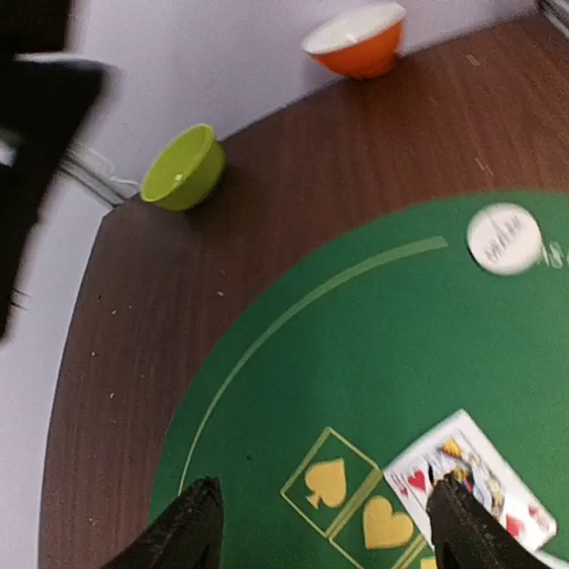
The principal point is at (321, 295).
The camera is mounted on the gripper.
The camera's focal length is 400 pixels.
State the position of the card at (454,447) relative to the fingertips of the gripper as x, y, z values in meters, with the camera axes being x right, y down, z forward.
(0.072, 0.030, 0.106)

